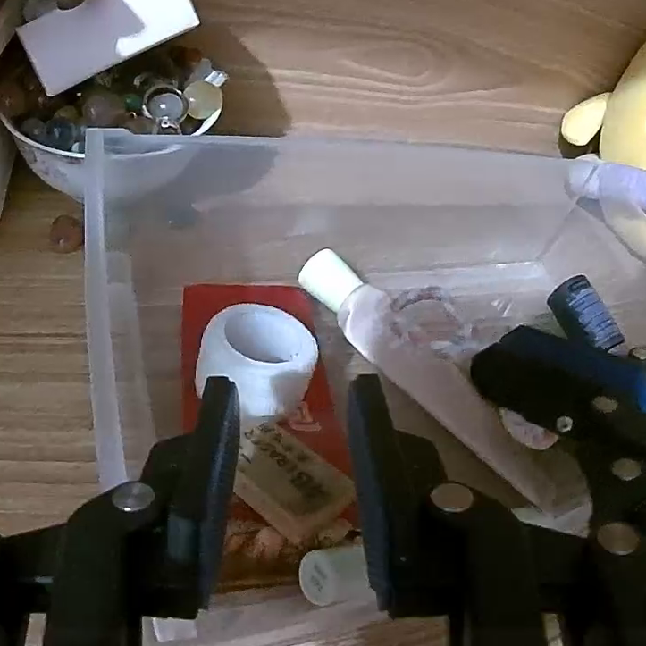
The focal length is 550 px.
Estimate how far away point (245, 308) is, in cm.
19.2
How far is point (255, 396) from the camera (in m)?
0.169
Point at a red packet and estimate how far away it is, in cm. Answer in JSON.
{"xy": [260, 558], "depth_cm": 13.3}
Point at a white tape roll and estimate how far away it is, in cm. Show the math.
Location: (240, 328)
Opposite edges: (208, 324), (301, 399)
Apparent size = sqrt((301 - 208)^2 + (399 - 324)^2) = 119 px
Actual size: about 3.9 cm
Distance = focal length * actual size / apparent size = 550 * 3.9 / 119 = 18.0 cm
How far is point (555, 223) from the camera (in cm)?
29.2
